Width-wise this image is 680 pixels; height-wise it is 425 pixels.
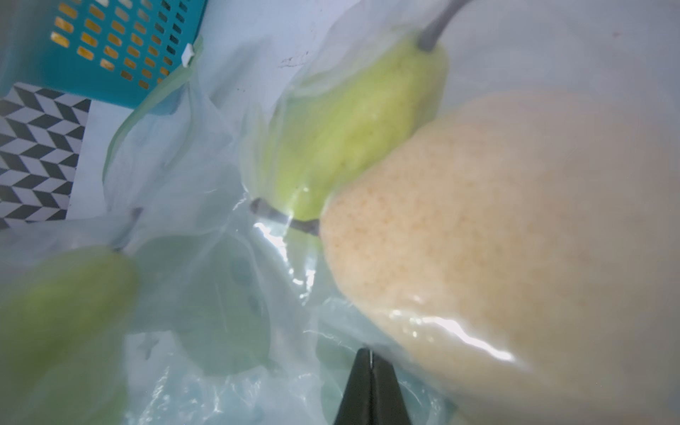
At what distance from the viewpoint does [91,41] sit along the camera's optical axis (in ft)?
0.63

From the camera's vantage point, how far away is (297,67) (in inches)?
6.93

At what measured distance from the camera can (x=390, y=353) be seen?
0.08 m

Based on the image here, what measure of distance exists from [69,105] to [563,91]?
666 mm

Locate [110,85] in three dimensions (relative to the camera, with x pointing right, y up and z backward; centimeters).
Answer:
(-20.8, 10.7, -20.4)

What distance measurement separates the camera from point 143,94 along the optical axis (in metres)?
0.22

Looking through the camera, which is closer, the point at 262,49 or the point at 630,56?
the point at 630,56

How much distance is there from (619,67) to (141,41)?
1.094ft

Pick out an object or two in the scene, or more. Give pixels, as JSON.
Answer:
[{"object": "zip-top bag", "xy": [227, 294]}]

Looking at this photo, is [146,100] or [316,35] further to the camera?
[146,100]

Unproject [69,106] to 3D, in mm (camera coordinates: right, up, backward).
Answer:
(-486, 181, -409)

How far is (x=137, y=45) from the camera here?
0.701ft

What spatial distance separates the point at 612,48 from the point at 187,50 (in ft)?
1.06

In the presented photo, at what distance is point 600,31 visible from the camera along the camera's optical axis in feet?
0.32

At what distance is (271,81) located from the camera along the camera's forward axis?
0.618 ft

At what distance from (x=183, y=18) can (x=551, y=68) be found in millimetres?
312

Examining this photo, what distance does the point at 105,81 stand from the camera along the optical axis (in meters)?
0.20
